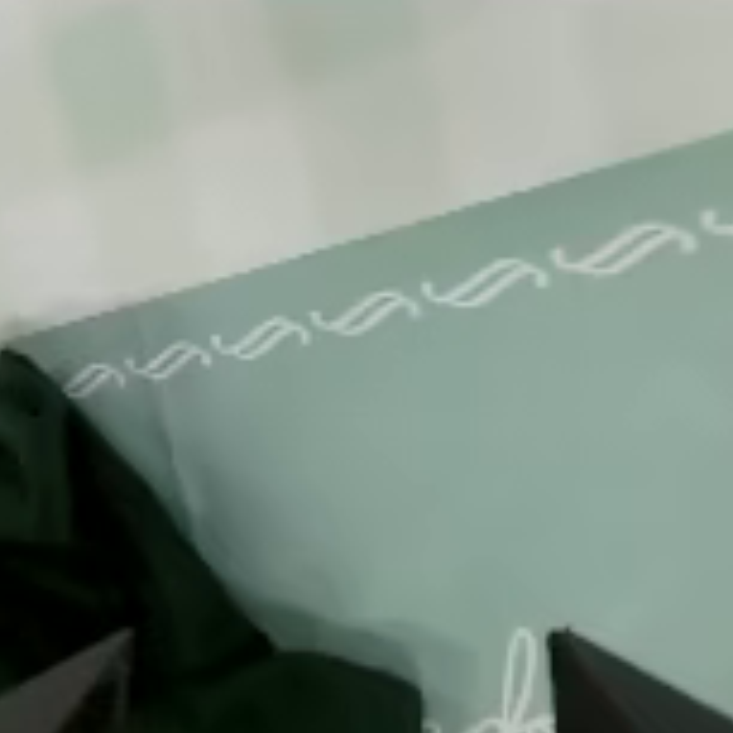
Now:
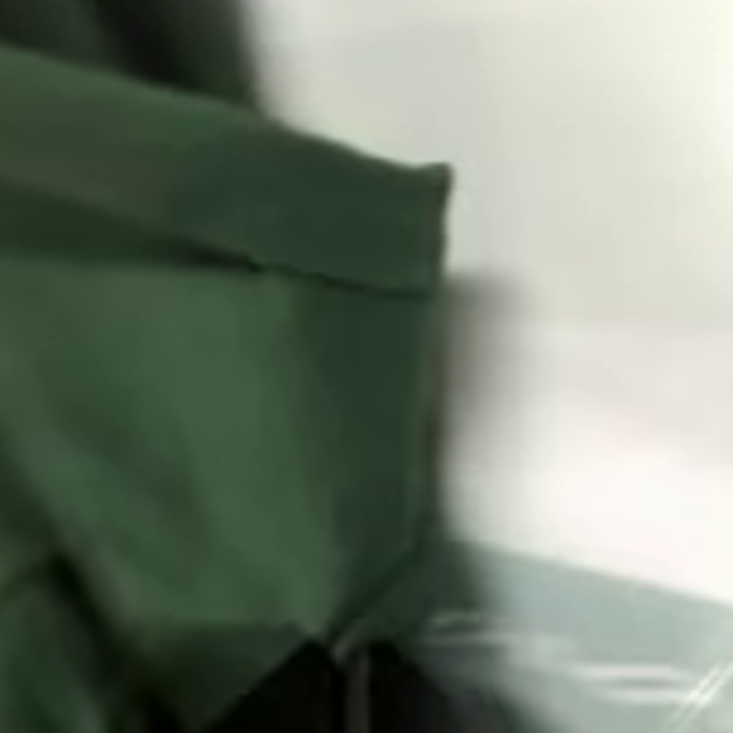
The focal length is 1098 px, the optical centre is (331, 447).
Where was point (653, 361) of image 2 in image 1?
[238, 109]
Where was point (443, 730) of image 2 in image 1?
on the gripper
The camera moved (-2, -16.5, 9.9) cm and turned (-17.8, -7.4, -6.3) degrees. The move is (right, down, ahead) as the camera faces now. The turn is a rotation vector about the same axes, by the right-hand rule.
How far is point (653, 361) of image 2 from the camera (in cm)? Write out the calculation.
Match in image 1: (238, 109)
Lens distortion: small
With the camera's turn undone = (238, 109) rotated by (17.8, 7.4, 6.3) degrees = (442, -320)
Parallax in y = -320 − 361 = -681 px
Pixels from centre = -320 − 447 = -767 px
Depth = (focal length × move down − pixels from centre × move ahead) / parallax = (1098 × (-16.5) − (-767) × 9.9) / (-681) = (-18117 − (-7593.3)) / (-681) = -10523.7 / (-681) = 15.5 cm
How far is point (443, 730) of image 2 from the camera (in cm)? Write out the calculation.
Match in image 1: it moves with the camera, so can't triangulate
Depth by eye ≈ 14.8 cm
